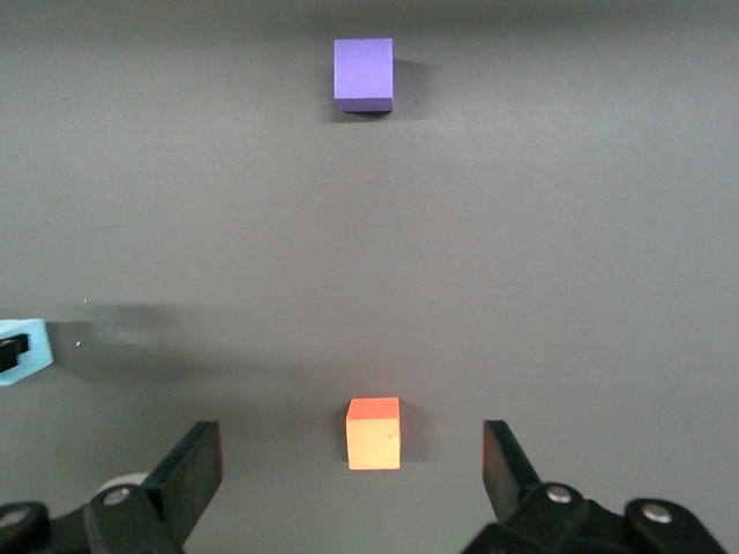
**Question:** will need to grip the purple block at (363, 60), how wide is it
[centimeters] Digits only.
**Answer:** 6.1

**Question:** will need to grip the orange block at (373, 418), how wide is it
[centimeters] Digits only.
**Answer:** 6.3

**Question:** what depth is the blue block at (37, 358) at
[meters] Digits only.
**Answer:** 0.560

